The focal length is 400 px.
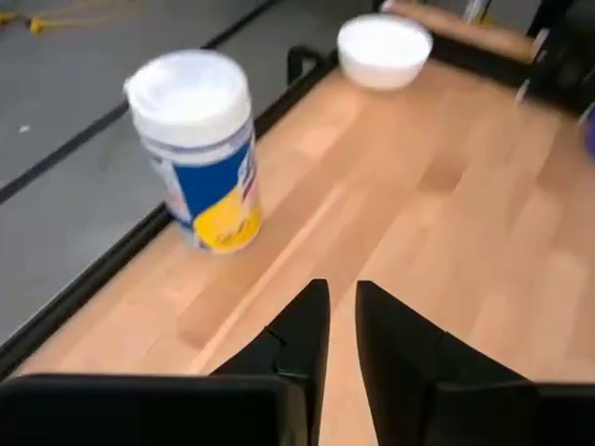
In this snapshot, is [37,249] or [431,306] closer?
[431,306]

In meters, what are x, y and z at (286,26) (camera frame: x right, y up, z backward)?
(-0.065, 1.208, -2.473)

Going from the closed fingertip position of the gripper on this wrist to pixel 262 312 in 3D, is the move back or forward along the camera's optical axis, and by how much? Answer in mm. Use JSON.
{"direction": "forward", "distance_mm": 345}

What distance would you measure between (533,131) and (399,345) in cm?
69.7

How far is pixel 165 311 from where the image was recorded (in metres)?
0.45

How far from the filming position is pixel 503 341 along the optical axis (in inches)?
17.17

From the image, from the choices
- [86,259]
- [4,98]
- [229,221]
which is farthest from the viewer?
[4,98]

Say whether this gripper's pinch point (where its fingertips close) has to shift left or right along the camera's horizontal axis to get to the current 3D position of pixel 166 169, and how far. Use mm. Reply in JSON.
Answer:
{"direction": "left", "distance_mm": 134}

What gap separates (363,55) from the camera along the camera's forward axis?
0.70m

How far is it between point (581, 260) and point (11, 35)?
9.876 ft

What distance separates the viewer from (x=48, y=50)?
2.30m

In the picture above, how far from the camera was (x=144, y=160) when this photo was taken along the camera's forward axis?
5.896 ft

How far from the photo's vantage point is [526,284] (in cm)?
47.8

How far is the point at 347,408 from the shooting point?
39.4 cm

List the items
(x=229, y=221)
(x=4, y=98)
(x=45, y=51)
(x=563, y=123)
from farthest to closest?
(x=45, y=51)
(x=4, y=98)
(x=563, y=123)
(x=229, y=221)

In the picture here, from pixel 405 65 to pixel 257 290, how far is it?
17.36 inches

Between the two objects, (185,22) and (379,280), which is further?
(185,22)

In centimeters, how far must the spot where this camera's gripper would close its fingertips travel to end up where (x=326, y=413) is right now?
32.9

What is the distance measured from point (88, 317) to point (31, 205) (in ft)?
4.87

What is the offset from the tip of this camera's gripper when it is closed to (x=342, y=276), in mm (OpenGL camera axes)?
(43, -45, -373)

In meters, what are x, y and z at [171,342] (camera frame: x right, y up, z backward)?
(-0.136, -0.129, -0.432)

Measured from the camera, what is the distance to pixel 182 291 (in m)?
0.47

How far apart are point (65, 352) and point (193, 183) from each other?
0.763 ft

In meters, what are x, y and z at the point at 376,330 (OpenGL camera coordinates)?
(0.016, -0.022, -0.081)

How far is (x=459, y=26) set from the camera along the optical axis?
0.82 metres

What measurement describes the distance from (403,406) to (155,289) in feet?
1.46

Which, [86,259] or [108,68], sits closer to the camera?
[86,259]
